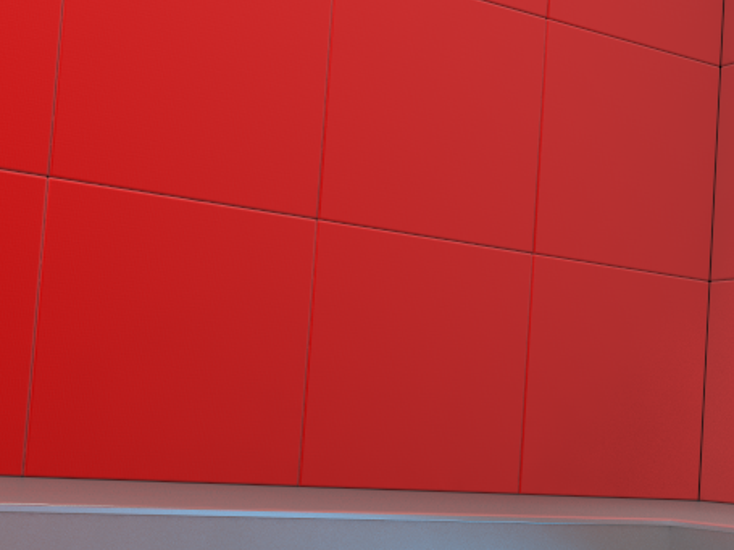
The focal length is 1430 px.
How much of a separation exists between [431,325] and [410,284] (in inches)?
3.6

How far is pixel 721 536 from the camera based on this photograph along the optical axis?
1.97 meters

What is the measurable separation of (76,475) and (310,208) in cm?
65

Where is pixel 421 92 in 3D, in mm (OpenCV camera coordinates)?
(110, -359, 2852)

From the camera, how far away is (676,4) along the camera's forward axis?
3202mm

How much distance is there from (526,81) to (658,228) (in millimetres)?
460

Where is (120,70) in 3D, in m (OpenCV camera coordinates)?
(-0.42, -0.35, 2.55)

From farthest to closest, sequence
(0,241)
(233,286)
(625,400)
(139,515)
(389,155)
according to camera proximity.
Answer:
(625,400) > (389,155) > (233,286) > (0,241) > (139,515)

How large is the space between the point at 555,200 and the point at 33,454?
1189 mm

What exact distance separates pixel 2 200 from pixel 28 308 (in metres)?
0.18

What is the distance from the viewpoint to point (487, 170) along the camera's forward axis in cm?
292

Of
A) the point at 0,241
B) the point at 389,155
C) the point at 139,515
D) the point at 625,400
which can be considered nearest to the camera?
the point at 139,515

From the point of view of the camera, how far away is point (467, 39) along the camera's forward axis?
9.56ft

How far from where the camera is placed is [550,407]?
9.71 feet

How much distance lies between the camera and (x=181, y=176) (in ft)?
8.51

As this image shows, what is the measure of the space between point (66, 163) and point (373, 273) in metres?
0.61

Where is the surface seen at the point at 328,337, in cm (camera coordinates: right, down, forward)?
(-7, 12, 272)

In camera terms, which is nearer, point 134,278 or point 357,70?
point 134,278

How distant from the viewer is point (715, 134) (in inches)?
127

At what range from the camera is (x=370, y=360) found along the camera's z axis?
2755 mm

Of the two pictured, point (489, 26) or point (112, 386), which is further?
point (489, 26)

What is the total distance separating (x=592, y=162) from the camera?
305 centimetres
